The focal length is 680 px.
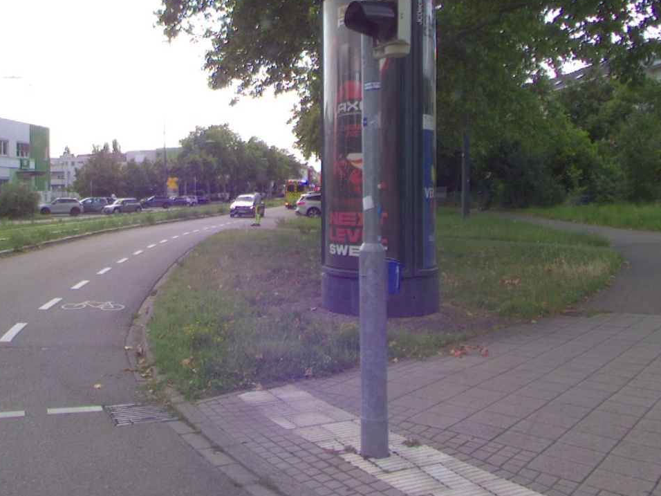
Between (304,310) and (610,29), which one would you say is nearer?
(304,310)

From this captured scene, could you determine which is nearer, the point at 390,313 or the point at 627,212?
the point at 390,313

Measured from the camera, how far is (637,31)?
1659cm

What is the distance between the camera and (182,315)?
25.7 feet

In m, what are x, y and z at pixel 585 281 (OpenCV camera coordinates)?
(4.25, 0.51, 12.70)

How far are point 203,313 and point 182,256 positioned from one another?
8.81 m

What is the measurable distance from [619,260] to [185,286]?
10.2 metres

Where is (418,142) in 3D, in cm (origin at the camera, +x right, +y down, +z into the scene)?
(103, -124, 856)

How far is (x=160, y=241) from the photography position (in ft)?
68.2

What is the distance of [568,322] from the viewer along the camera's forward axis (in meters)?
9.62

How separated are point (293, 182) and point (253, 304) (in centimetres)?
6195

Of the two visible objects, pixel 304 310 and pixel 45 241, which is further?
pixel 45 241

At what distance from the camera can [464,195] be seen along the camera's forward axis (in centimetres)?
3460

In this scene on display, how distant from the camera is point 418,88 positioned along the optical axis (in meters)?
8.62

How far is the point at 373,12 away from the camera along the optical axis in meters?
3.82

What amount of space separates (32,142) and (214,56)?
5763 cm

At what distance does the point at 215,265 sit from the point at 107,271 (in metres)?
2.20

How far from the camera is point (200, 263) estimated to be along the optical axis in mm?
13712

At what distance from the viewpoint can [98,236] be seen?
890 inches

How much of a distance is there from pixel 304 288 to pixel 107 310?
3.30 meters

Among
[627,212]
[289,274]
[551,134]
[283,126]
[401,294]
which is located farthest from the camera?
[283,126]

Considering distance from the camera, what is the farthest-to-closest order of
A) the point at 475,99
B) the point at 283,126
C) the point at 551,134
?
the point at 283,126
the point at 551,134
the point at 475,99

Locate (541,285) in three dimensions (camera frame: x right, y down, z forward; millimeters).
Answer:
(3363, 558, 12102)
